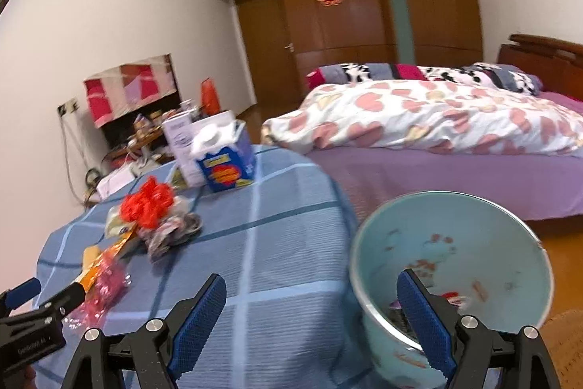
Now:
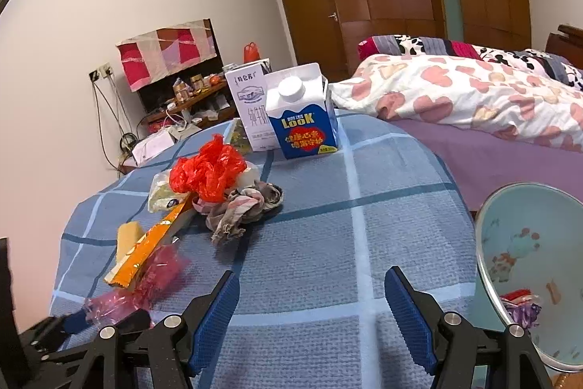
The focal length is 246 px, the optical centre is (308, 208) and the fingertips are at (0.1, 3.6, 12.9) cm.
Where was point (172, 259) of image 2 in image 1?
[121, 274]
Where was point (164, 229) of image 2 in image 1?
[116, 251]
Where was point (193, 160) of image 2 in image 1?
[136, 197]
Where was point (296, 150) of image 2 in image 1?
[218, 185]
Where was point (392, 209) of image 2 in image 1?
[278, 227]
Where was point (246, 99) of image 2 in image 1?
[180, 143]
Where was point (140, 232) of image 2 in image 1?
[99, 254]
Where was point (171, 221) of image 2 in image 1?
[121, 245]
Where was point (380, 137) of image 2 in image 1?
[286, 168]
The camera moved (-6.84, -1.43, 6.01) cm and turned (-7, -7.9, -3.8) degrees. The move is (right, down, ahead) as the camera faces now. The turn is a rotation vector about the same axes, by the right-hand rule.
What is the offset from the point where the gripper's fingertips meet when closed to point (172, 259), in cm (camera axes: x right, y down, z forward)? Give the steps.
In image 1: (121, 274)
Lens distortion: too large to triangulate
Depth ≈ 20.2 cm
Right of the camera ≈ -12.8 cm
Down from the camera ≈ 4.8 cm
From the fingertips = (right, down, depth) - fingertips = (-12.8, 4.8, 20.2) - (0.1, 3.6, 12.9) = (-12.9, 1.2, 7.3) cm
Between the fingers? no
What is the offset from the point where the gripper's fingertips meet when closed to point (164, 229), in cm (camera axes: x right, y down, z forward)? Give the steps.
In image 1: (116, 251)
Lens distortion: too large to triangulate
Depth ≈ 21.4 cm
Right of the camera ≈ -14.4 cm
Down from the camera ≈ 2.0 cm
From the fingertips = (right, down, depth) - fingertips = (-14.4, 2.0, 21.4) - (0.1, 3.6, 12.9) = (-14.5, -1.6, 8.5) cm
Between the fingers? no
